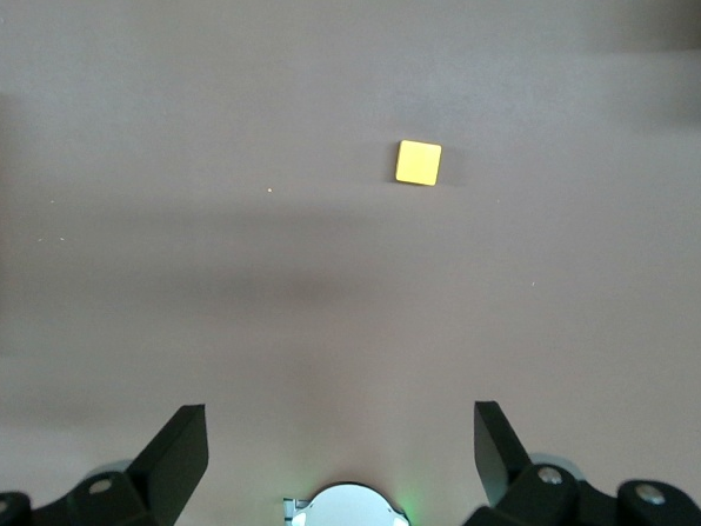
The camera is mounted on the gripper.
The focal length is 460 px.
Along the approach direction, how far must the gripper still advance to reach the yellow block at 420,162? About 41.6cm along the axis.
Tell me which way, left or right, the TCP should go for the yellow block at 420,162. My answer: right.
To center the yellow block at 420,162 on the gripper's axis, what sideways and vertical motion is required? It's 7.6cm to the right and 11.4cm up.
